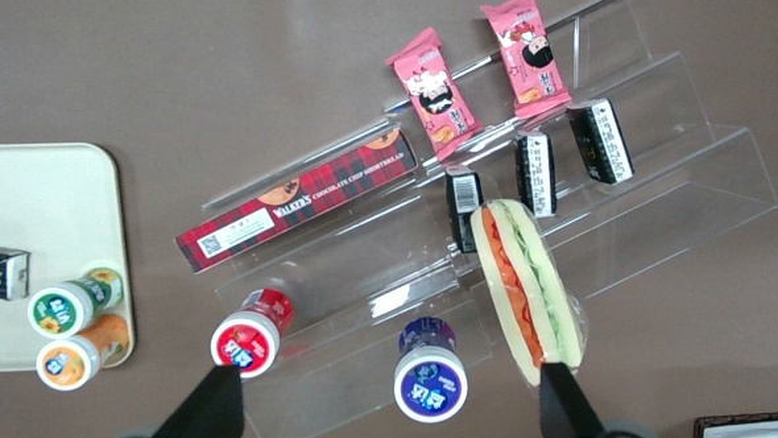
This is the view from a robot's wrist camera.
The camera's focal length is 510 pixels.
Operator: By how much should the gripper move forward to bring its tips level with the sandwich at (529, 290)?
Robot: 8.8 inches
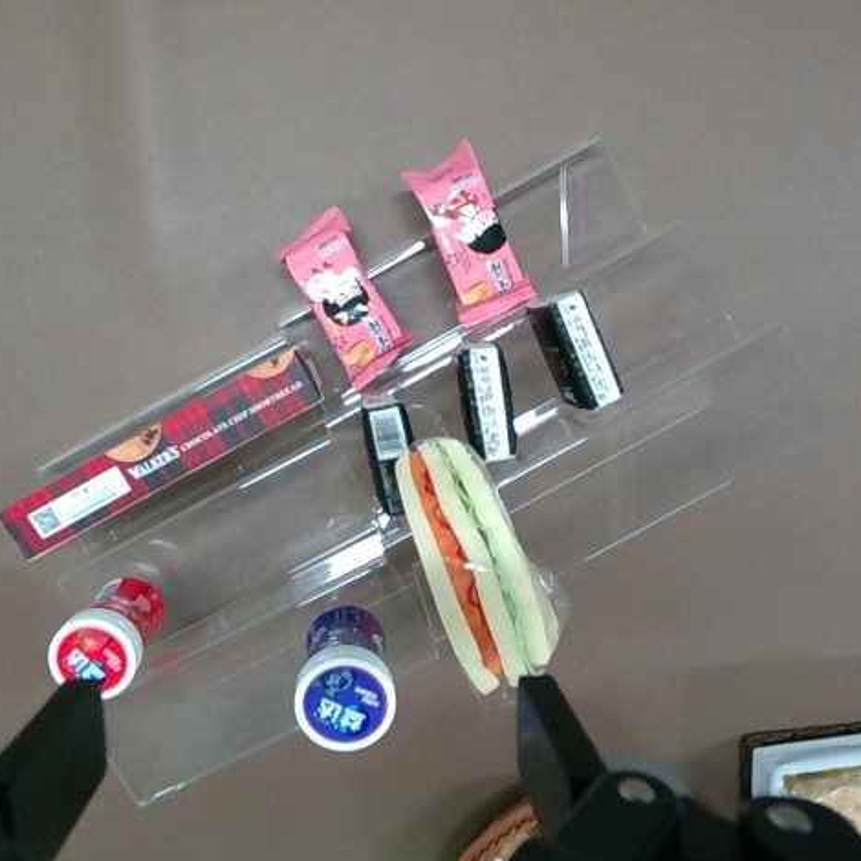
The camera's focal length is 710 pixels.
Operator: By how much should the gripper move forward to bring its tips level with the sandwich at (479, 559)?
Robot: 8.9 inches
